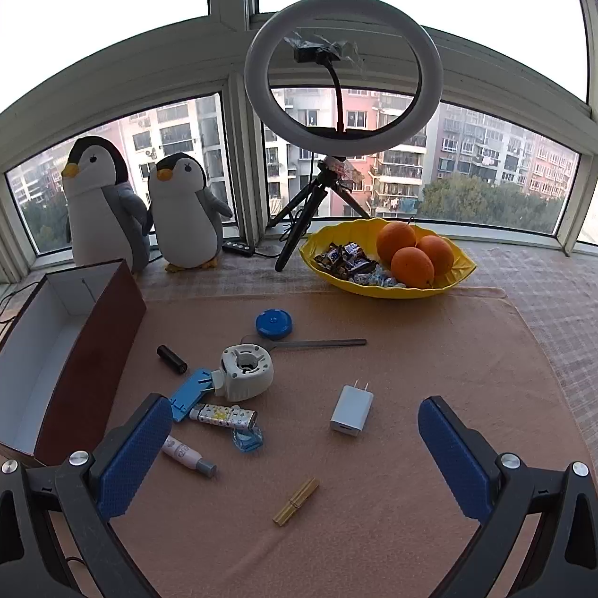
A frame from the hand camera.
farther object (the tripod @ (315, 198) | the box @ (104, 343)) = the tripod
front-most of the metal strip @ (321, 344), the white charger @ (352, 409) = the white charger
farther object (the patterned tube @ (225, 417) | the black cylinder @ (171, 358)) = the black cylinder
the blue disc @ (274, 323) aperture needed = 5.1 cm
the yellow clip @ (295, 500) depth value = 23.2 cm
